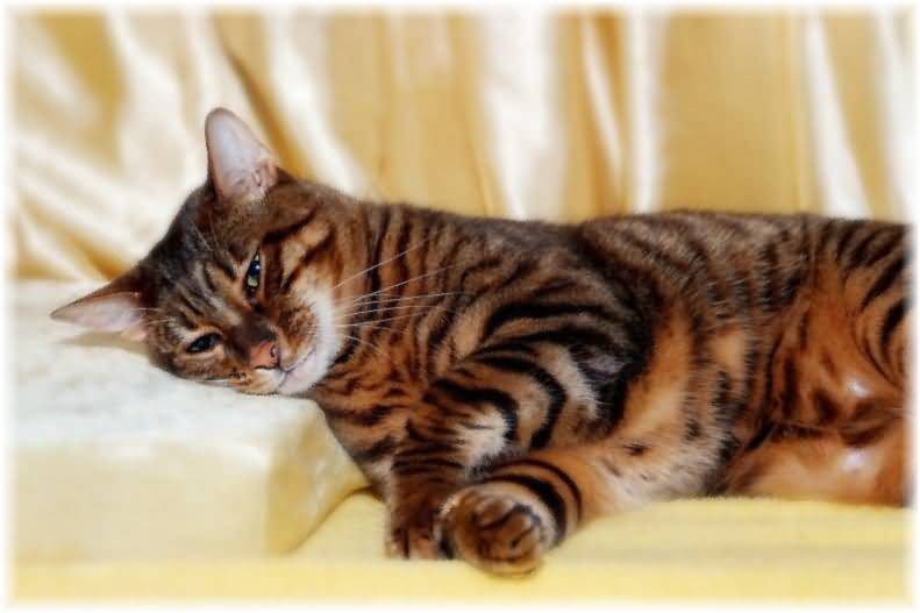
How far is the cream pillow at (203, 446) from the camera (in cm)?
153.5
